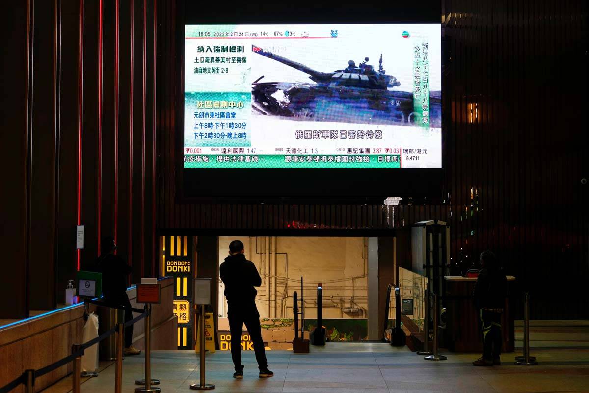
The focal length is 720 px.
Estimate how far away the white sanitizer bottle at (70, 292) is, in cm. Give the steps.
Edge pixels: (70, 279), (70, 305)
Actual span ~ 30.0 cm
Span in the image = 305 - 279 = 26 px
Depth = focal length * actual span / span in the image = 720 * 30.0 / 26 = 830.8 cm
